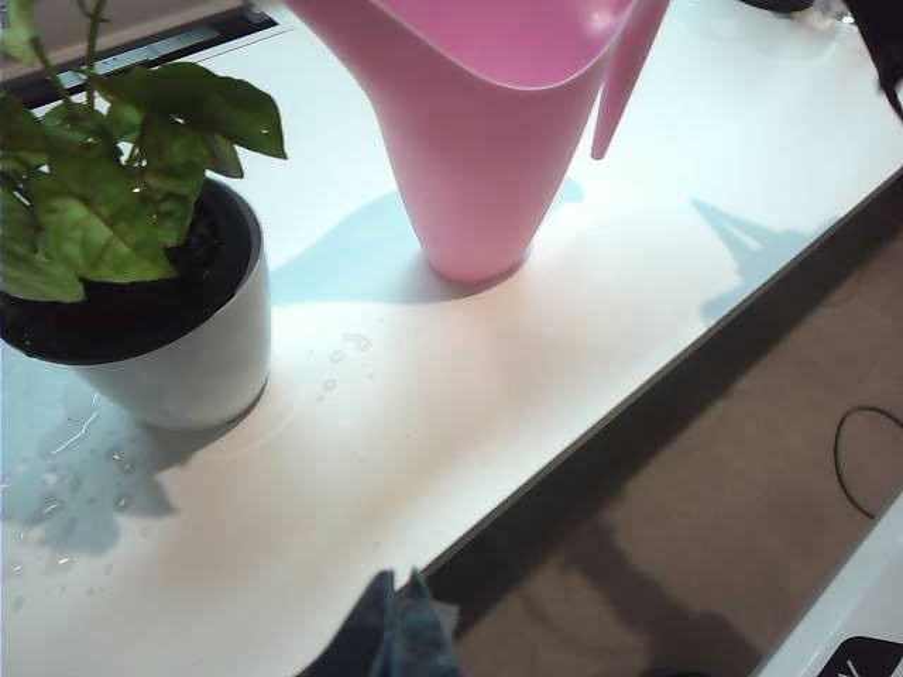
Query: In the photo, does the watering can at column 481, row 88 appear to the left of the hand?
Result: no
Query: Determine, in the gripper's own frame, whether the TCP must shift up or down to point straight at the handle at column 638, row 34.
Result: up
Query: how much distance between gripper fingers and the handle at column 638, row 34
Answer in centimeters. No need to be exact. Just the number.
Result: 40
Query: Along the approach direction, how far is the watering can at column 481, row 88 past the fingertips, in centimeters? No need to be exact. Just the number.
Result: 27
